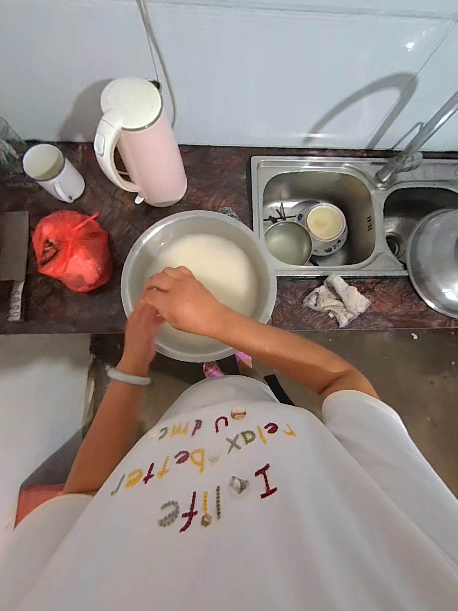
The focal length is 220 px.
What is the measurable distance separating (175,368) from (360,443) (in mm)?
1203

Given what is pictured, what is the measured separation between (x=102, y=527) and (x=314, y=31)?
100.1 centimetres

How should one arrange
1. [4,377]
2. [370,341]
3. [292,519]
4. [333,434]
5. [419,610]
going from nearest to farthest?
[419,610] → [292,519] → [333,434] → [4,377] → [370,341]

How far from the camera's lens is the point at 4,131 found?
0.566 m

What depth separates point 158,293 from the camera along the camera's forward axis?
324 mm

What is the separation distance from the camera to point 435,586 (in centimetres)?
13.2

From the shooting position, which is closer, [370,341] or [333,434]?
[333,434]

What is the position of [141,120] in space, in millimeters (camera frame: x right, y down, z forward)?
(-169, -356, 422)

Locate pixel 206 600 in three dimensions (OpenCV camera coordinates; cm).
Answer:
(-1.5, 19.9, 14.8)

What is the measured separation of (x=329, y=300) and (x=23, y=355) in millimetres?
1096

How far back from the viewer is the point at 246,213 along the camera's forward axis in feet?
2.178

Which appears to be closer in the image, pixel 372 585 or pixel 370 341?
pixel 372 585

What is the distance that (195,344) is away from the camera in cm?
61.1

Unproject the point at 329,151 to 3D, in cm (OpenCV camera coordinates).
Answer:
(31.9, -49.1, 70.2)

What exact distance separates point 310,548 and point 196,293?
0.283 meters

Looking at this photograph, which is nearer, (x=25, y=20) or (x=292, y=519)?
(x=292, y=519)

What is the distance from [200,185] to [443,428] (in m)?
1.836

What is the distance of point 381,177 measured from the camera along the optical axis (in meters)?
0.702

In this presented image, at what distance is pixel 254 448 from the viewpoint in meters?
0.239

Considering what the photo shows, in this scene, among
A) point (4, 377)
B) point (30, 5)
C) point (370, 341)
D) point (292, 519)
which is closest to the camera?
point (292, 519)

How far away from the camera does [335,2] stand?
50.9 centimetres

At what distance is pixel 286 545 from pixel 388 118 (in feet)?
3.064

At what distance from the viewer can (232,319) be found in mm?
351
